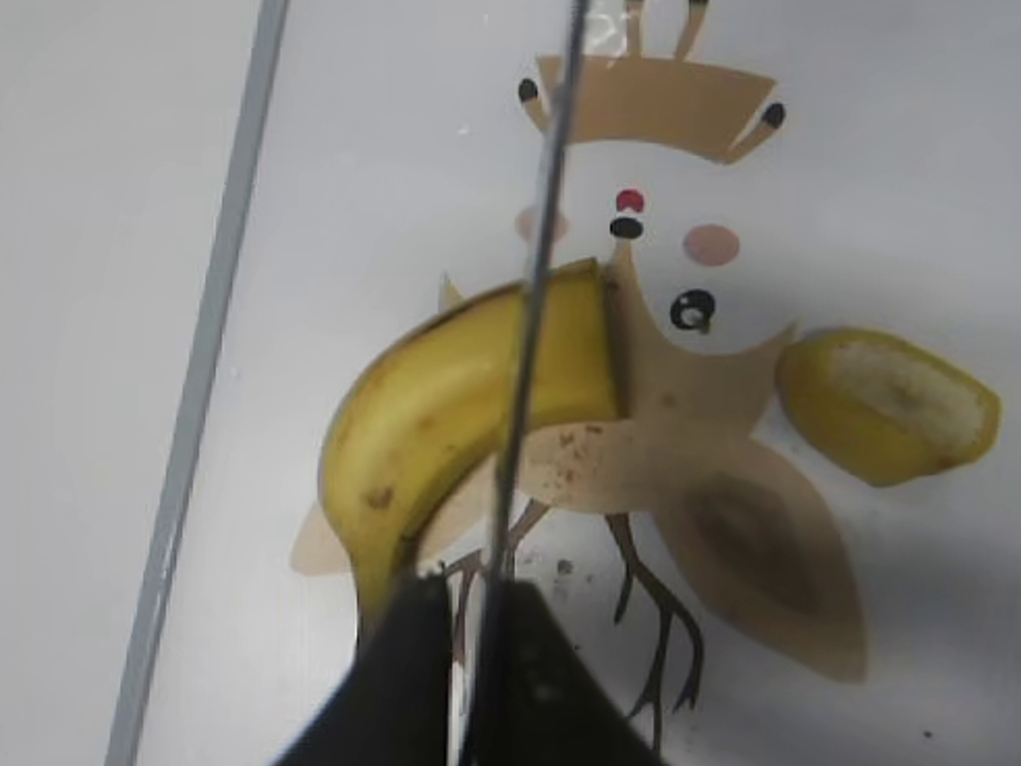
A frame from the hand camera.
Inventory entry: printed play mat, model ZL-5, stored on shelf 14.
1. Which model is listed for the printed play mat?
Model ZL-5
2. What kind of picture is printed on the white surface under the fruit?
It has a cartoon deer with branching antlers printed on it.
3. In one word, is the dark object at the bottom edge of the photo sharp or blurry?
Blurry
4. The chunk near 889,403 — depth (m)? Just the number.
0.225
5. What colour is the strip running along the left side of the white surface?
The strip is grey.
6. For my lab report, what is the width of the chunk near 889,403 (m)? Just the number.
0.033
